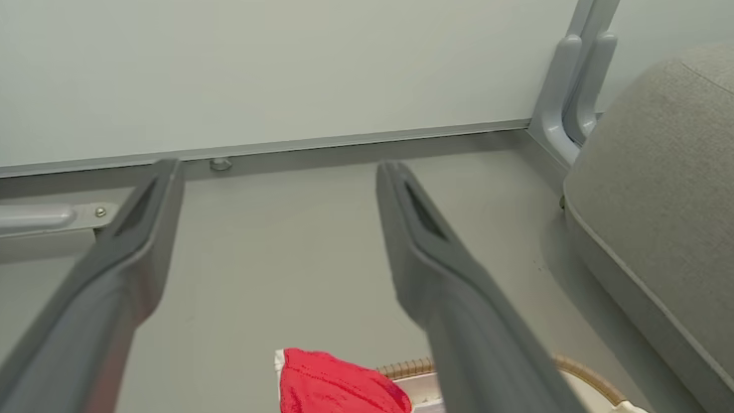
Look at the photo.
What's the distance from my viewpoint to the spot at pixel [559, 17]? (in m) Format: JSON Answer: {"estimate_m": 0.764}
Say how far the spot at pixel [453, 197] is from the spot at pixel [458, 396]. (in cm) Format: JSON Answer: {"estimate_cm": 73.9}
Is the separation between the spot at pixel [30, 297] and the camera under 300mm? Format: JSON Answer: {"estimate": false}
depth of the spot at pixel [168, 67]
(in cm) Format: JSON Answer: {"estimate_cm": 59.5}
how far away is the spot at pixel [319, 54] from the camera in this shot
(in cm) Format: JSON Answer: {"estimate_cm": 66.5}
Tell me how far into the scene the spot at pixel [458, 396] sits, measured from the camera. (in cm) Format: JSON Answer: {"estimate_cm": 7.8}
